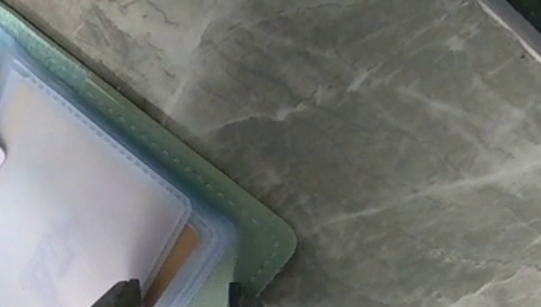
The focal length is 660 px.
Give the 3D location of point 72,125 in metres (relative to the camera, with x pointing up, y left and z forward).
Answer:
(0.006, 0.045, 0.148)

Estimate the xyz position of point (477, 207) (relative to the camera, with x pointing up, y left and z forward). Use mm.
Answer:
(-10, -38, 126)

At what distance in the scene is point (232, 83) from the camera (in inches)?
5.32

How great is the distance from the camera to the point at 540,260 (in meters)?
0.125

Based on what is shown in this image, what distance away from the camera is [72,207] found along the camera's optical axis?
154 millimetres

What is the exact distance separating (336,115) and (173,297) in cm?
5.8

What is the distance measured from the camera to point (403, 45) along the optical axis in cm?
12.1

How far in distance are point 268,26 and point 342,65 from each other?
1.6 cm

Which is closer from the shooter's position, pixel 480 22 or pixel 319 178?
pixel 480 22

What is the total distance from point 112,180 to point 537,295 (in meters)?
0.091

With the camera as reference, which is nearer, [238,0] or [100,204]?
[238,0]

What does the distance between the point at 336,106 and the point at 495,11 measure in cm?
3.2

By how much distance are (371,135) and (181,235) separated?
0.048 m

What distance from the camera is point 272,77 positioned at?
0.132 m

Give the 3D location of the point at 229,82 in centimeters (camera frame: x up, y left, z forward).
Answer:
(1.4, 0.9, 13.5)

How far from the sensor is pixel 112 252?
15.3 cm

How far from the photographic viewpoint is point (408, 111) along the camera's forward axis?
0.124 m

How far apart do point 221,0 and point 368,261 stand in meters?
0.060

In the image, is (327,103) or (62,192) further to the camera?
(62,192)

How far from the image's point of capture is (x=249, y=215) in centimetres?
14.3

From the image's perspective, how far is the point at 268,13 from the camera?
12.8 cm
